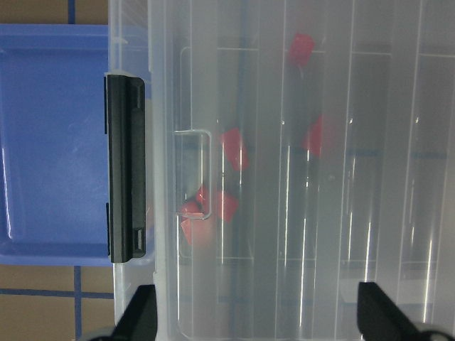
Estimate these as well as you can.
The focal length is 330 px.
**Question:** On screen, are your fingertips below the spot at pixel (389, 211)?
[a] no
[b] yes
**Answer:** b

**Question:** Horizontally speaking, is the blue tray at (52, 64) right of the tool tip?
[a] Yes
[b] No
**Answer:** b

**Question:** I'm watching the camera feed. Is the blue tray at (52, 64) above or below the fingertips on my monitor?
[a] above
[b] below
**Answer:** a

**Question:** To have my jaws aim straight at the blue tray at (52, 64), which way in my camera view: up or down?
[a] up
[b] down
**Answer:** a

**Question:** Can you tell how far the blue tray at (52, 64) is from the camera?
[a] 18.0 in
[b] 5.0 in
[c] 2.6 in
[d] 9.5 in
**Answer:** a

